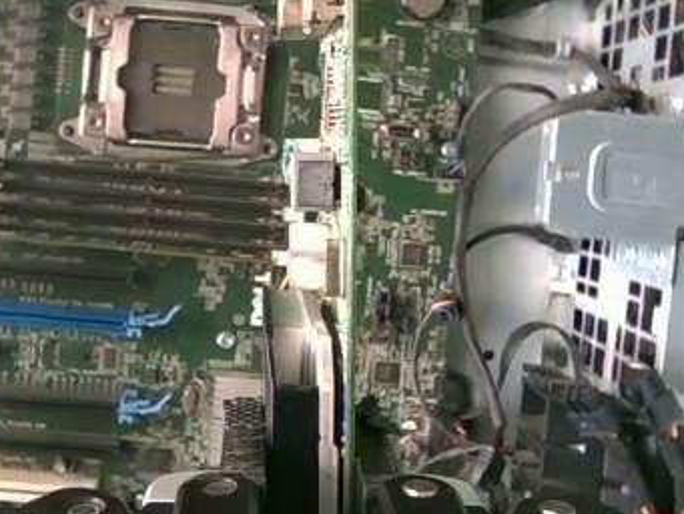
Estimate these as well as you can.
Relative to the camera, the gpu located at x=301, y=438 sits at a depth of one hundred twenty-nine millimetres.
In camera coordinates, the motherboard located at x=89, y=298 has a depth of three hundred sixty-nine millimetres.
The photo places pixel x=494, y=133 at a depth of three hundred ninety-three millimetres.
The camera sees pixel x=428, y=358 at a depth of three hundred ninety-five millimetres.
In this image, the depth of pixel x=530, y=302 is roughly four hundred eleven millimetres.
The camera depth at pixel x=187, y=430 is three hundred eighty-four millimetres.
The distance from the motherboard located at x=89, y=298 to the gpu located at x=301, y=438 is two hundred sixty-five millimetres.
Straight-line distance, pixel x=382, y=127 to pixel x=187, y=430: one hundred seventy-three millimetres.
